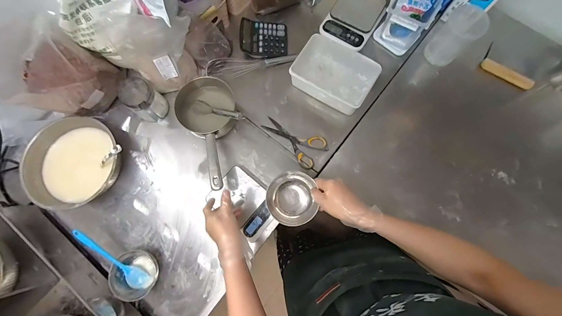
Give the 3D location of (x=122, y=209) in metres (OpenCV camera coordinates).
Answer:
(-0.437, 0.141, 0.663)

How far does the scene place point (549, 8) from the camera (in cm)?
80.5

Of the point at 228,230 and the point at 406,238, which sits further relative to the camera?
the point at 228,230

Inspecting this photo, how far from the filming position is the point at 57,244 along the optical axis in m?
0.66

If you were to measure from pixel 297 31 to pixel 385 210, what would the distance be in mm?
636

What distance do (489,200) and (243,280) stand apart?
0.68 m

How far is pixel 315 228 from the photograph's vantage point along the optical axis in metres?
1.15

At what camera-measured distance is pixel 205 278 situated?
0.62 meters

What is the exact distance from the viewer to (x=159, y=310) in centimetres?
61.5

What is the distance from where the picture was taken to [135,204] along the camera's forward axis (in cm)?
66.7

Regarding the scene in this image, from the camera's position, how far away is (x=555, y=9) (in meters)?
0.79

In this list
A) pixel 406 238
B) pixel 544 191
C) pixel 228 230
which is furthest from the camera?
pixel 544 191

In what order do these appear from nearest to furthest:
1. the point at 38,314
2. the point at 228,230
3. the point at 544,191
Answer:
the point at 228,230 < the point at 38,314 < the point at 544,191

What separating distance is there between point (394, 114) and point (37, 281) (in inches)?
41.16

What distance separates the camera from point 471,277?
1.222 feet

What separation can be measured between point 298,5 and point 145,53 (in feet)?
1.61

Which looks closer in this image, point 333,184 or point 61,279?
point 333,184

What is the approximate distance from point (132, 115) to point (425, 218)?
0.87 m

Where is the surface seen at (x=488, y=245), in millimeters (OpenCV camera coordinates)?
(530, 225, 615)

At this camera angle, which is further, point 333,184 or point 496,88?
point 496,88

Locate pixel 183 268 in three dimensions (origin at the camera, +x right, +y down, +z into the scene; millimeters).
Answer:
(-252, 287, 624)

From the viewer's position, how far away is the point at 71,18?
539mm

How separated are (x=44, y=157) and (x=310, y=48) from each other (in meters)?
0.78
